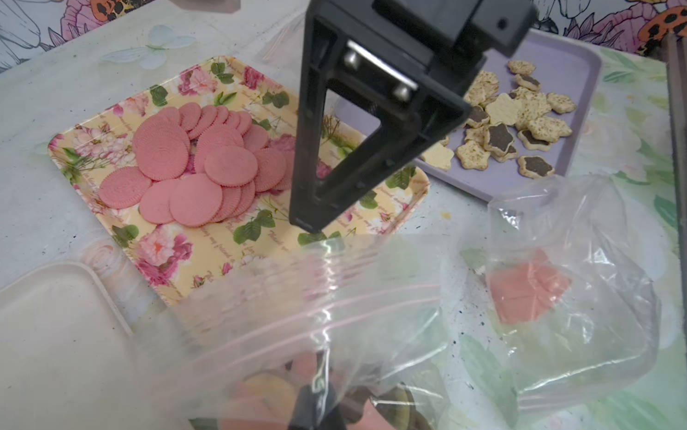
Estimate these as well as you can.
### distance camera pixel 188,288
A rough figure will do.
About 21 cm.

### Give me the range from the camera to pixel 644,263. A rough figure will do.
About 26 cm.

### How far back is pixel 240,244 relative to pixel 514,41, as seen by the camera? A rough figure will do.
About 13 cm.

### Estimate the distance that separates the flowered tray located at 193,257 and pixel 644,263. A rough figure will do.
About 34 cm.

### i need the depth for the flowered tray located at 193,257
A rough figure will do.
About 22 cm.

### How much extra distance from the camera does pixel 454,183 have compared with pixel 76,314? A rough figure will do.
About 9 cm.

